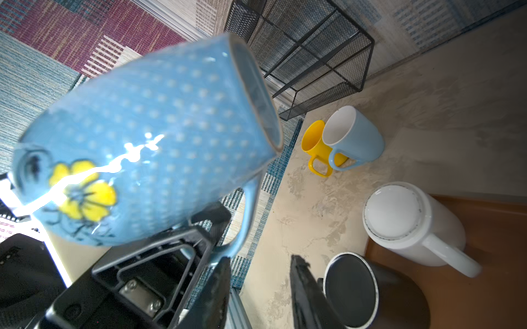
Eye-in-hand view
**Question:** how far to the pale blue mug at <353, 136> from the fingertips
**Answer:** about 316 millimeters

